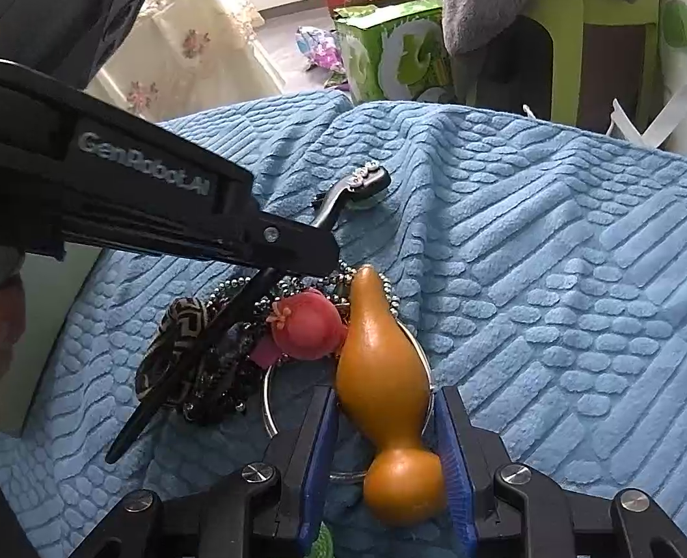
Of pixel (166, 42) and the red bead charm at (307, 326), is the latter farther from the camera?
no
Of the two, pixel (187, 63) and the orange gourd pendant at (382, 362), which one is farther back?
pixel (187, 63)
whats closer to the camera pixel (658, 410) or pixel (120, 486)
pixel (658, 410)
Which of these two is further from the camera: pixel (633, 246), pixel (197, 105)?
pixel (197, 105)
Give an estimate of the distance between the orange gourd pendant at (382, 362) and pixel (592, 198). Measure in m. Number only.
0.14
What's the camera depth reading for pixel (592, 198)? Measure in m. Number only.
0.16
